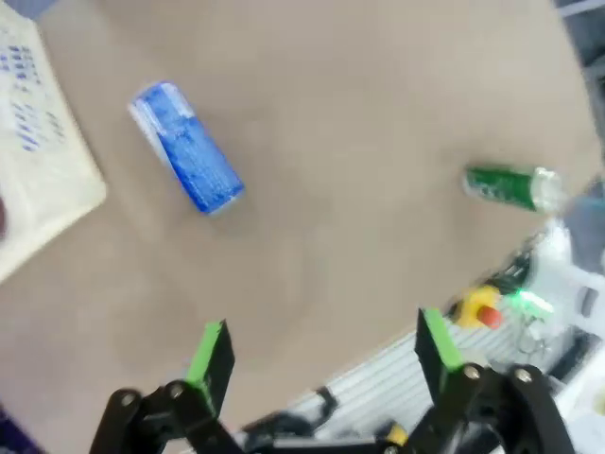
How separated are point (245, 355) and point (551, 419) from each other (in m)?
0.38

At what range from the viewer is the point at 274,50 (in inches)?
13.60

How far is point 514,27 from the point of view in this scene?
0.41 m

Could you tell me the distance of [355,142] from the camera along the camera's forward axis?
38.6cm

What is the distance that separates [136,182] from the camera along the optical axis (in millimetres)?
338

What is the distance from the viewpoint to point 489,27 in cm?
40.0

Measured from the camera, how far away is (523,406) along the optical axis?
82mm

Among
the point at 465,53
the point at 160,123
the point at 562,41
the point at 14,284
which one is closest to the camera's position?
the point at 160,123

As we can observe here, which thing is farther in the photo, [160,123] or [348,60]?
[348,60]

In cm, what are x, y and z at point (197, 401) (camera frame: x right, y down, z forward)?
(-3.5, 5.5, 10.0)

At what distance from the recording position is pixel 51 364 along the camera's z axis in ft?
1.14

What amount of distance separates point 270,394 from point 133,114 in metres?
0.38

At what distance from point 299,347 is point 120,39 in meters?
0.43

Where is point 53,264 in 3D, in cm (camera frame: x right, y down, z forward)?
(-29.6, 3.8, 32.9)

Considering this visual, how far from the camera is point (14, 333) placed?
1.078 ft

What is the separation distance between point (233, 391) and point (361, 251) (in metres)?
0.25

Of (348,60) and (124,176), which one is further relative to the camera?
(348,60)

